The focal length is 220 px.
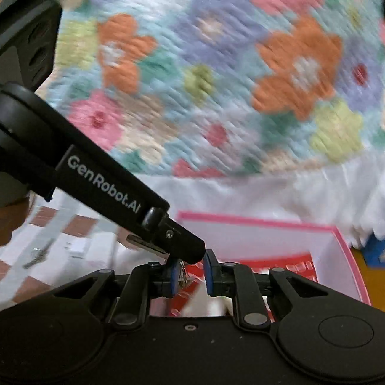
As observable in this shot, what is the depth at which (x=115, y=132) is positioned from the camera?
469 millimetres

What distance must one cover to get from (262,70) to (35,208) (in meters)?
0.631

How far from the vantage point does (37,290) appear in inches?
12.15

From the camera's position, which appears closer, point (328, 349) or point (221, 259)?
point (328, 349)

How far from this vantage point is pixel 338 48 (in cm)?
23.9

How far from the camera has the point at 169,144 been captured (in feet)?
1.393

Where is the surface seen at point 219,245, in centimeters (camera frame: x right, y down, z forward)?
(4.8, 9.3, 37.7)

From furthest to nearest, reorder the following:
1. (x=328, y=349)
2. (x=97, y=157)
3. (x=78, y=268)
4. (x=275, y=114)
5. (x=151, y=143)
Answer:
(x=151, y=143) → (x=78, y=268) → (x=275, y=114) → (x=97, y=157) → (x=328, y=349)

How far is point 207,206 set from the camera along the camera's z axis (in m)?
0.443

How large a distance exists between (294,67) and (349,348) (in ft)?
1.074

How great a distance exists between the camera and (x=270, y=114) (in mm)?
308

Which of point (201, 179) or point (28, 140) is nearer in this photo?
point (28, 140)

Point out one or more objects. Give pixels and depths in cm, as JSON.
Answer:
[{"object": "floral quilt", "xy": [282, 89], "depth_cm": 27.9}]

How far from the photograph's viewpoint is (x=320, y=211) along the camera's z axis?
1.255 ft

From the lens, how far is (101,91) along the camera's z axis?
1.464 feet

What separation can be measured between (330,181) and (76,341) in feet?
1.439

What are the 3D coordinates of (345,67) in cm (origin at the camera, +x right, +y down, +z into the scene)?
(26.7, -22.3, 27.0)

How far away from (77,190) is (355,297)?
0.353 m
